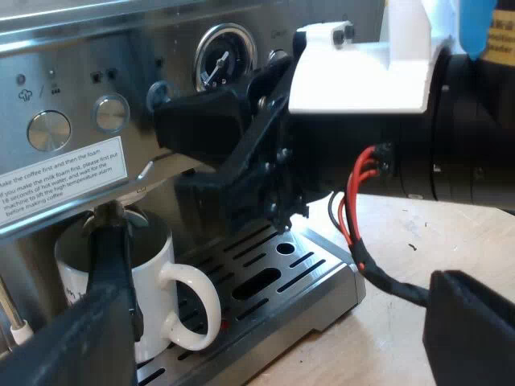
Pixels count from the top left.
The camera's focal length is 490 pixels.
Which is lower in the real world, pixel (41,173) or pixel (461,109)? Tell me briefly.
Pixel (41,173) is lower.

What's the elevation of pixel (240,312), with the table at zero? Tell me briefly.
Its height is 0.057 meters.

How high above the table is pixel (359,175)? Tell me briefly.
It's 0.283 meters up.

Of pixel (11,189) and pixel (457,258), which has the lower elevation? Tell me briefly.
Pixel (457,258) is lower.

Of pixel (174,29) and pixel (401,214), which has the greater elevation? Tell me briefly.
Pixel (174,29) is higher.

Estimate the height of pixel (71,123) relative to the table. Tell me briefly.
Its height is 0.272 meters.

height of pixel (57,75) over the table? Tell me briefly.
Its height is 0.295 meters.

